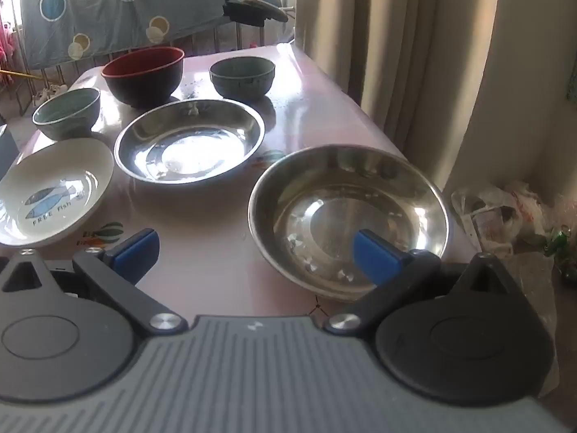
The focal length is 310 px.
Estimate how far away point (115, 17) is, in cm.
168.2
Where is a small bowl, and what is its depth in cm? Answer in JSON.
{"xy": [249, 80], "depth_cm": 46.0}
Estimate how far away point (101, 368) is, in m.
0.040
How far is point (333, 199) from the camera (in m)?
0.306
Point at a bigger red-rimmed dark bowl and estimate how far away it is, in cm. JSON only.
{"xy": [143, 78], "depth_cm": 44.9}
